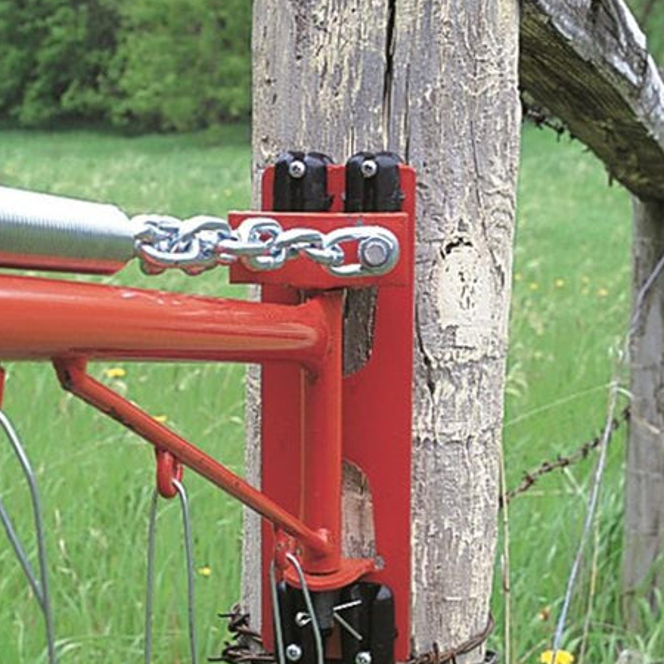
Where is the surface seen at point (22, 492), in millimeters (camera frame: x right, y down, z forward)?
(-716, 370, 3082)

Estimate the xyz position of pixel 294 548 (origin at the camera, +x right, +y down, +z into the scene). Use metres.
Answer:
(-0.03, 0.18, 1.12)

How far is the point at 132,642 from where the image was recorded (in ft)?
8.39

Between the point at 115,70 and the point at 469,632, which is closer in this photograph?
the point at 469,632

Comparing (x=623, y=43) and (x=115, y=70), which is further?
(x=115, y=70)

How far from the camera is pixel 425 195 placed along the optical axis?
1.14 meters

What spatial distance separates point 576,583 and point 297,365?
2124mm

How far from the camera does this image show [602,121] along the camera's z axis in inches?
93.7

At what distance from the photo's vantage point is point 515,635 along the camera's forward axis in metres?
2.65

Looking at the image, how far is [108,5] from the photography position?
1254 inches

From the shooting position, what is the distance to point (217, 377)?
14.0ft

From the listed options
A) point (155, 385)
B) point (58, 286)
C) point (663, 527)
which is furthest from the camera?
point (155, 385)

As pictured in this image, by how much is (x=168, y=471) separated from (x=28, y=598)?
68.9 inches

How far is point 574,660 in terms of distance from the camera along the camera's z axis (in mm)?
2816

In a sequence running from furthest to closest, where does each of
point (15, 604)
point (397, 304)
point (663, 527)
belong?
point (663, 527) → point (15, 604) → point (397, 304)

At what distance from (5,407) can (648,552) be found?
176 cm

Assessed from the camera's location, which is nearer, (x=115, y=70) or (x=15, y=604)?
(x=15, y=604)

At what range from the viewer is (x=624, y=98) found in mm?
2201

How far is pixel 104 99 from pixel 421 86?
99.8 feet

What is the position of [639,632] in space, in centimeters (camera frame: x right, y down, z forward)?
(72, 71, 317)

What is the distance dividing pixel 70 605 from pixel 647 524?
141 centimetres

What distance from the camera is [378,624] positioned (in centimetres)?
115

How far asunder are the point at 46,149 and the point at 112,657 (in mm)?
20443
